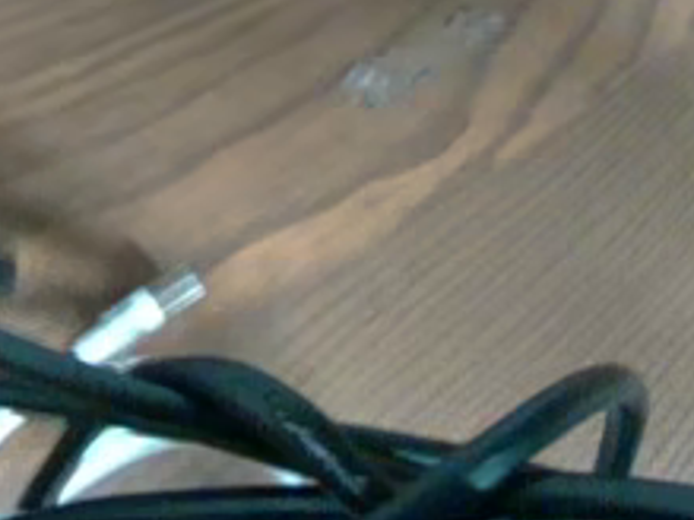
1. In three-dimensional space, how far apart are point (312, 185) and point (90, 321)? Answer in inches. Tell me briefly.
The straight-line distance between point (312, 185) and point (90, 321) is 3.4 inches.
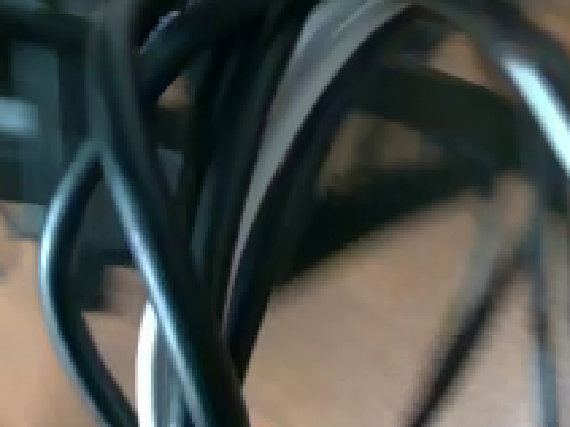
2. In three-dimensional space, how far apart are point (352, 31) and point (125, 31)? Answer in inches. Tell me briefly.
The straight-line distance between point (352, 31) and point (125, 31) is 1.7 inches.
